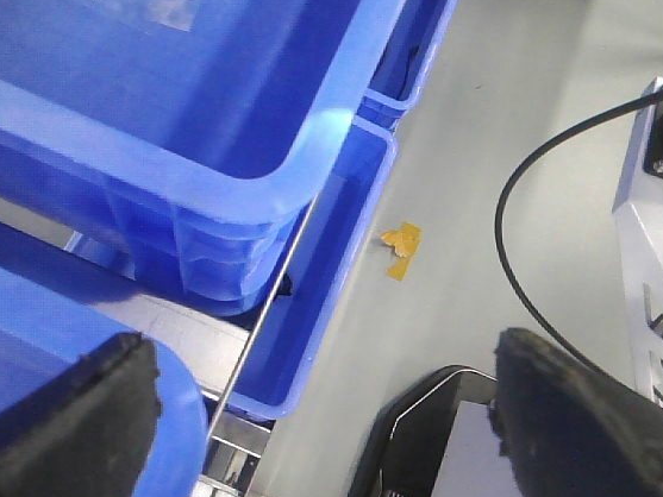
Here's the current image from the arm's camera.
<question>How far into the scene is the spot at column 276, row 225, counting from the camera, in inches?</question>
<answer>The depth is 8.7 inches.</answer>
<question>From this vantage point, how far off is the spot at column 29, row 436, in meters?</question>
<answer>I'd say 0.074 meters.</answer>
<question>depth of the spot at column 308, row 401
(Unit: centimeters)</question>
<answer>Its depth is about 115.4 centimeters.</answer>
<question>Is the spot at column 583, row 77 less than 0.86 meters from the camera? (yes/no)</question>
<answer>no</answer>
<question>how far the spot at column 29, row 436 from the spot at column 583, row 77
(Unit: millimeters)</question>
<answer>~1615 millimeters</answer>
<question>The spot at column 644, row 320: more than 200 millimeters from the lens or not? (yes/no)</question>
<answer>yes</answer>
